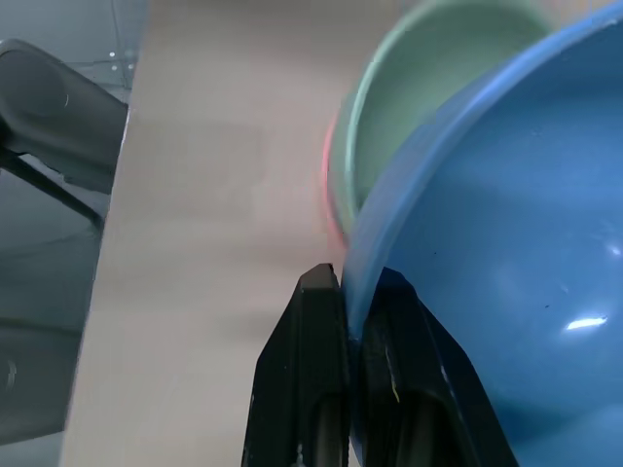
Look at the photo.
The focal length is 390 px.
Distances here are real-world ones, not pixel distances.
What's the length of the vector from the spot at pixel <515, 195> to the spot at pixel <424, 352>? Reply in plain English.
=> 8.0 cm
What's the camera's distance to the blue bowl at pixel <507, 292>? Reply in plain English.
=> Somewhere near 12.8 cm.
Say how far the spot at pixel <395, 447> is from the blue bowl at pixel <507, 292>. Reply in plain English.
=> roughly 8.7 cm
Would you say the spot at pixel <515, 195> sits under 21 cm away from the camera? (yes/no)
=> Yes.
